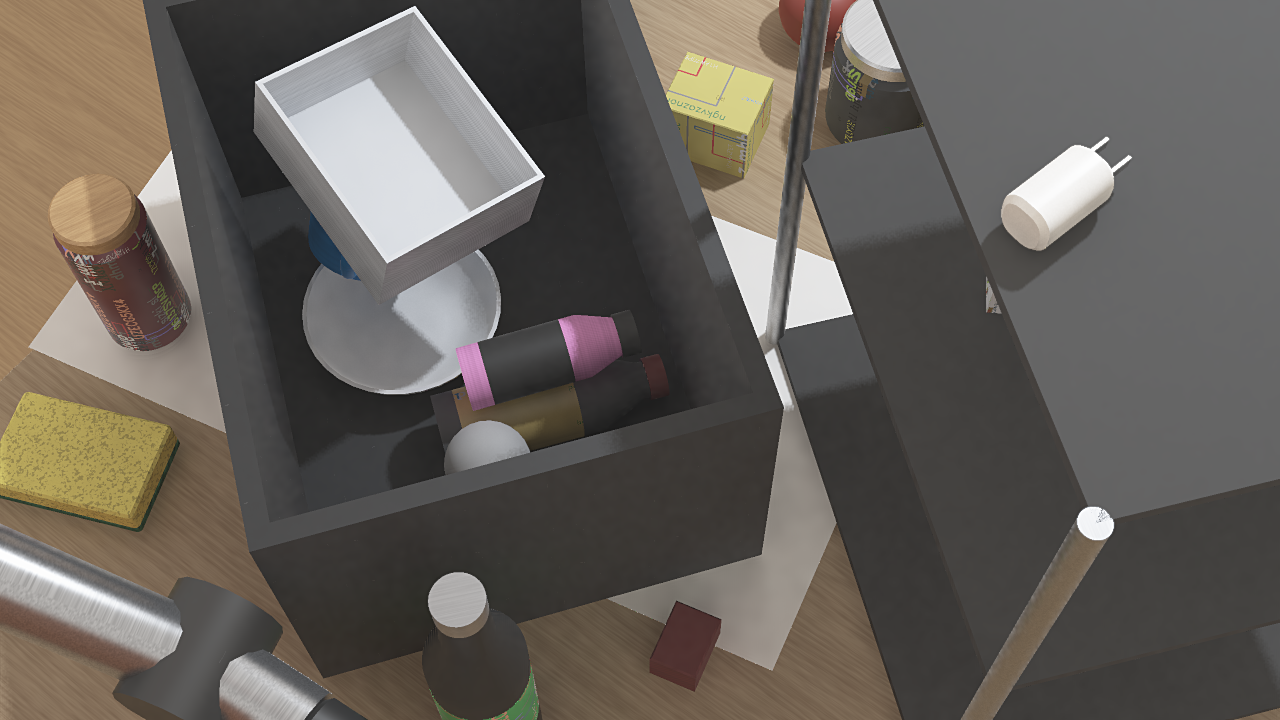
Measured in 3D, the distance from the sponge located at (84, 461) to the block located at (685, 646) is 0.427 m.
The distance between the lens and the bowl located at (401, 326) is 1.177 m.
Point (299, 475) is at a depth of 1.115 m.
